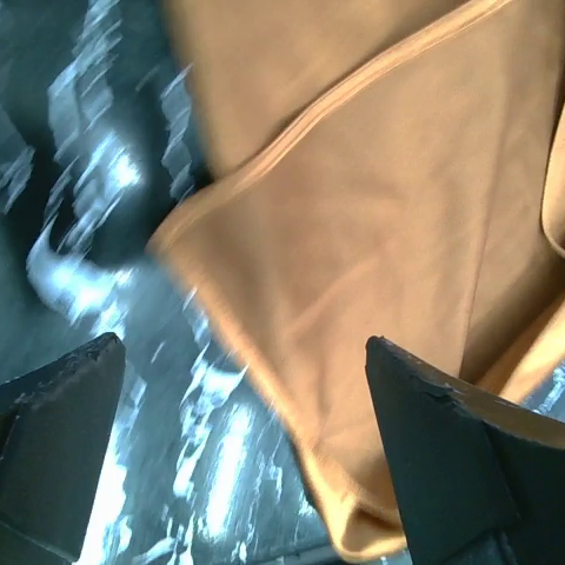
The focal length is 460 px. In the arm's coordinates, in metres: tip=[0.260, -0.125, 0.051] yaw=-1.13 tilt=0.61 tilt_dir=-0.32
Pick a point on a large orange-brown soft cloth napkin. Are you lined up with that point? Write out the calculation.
Large orange-brown soft cloth napkin: pixel (418, 158)
Going straight down, the gripper lands at: (202, 293)
Error right in the picture: about 0.101 m
Error up in the picture: about 0.047 m
Picture right, in the arm's axes = (cos(yaw), sin(yaw)) = (cos(-1.13), sin(-1.13)) = (0.427, -0.904)
Picture up, in the arm's axes = (-sin(yaw), cos(yaw)) = (0.904, 0.427)
Move = error right * picture right + error up * picture up = 0.101 * (0.427, -0.904) + 0.047 * (0.904, 0.427) = (0.086, -0.071) m
New position = tip + move = (0.260, -0.125) + (0.086, -0.071) = (0.346, -0.196) m
Distance to move = sqrt(0.086^2 + (-0.071)^2) = 0.112 m
Lined up (within 0.02 m)? 0.112 >= 0.02, so no
